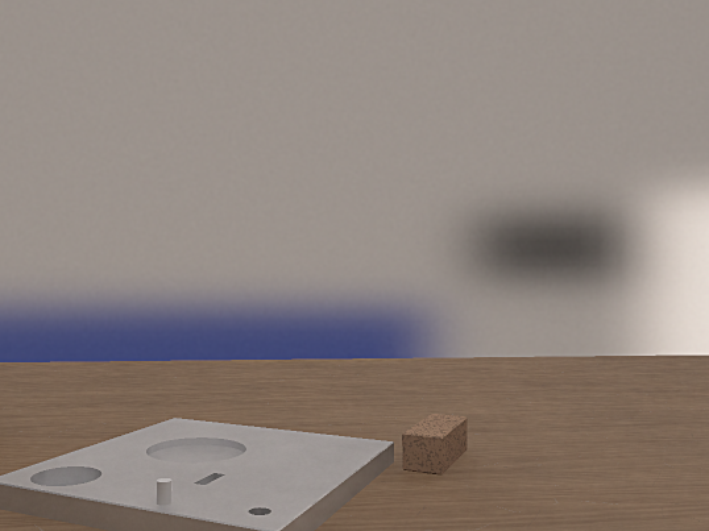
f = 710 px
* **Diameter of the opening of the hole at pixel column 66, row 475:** 0.03 metres
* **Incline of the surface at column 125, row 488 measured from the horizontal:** 0 degrees
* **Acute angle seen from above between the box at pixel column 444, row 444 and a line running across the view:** 69 degrees
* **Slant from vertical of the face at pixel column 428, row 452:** 0 degrees
